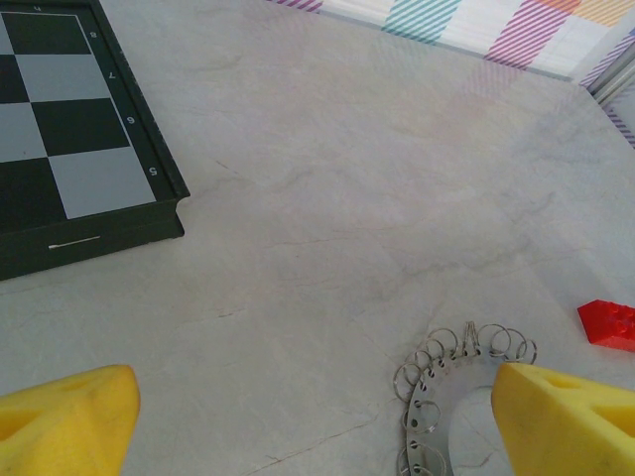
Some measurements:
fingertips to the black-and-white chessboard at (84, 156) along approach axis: 5.2 inches
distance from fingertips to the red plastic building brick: 12.4 inches
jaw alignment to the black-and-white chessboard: 4.7 inches left, 0.9 inches up
